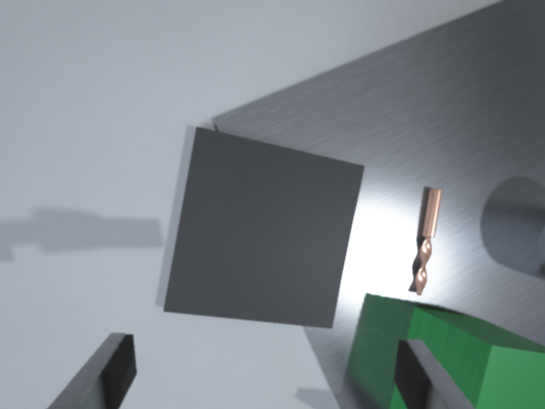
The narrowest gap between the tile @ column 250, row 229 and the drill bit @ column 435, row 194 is 5 centimetres.
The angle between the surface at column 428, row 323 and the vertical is 0 degrees.
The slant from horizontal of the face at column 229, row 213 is 0 degrees.
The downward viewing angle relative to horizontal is 74 degrees.
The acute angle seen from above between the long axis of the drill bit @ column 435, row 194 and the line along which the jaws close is 83 degrees.
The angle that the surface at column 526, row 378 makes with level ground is 0 degrees.
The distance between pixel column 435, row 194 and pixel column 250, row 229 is 12 centimetres.
